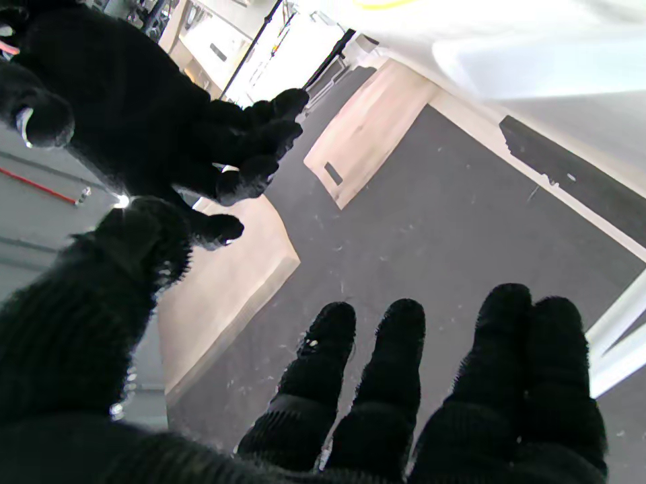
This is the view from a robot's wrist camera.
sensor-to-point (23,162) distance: 3018 millimeters
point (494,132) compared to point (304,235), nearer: point (494,132)
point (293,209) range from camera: 882 millimeters
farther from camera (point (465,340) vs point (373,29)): point (373,29)
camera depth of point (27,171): 2970 millimeters
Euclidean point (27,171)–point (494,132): 3539 millimeters
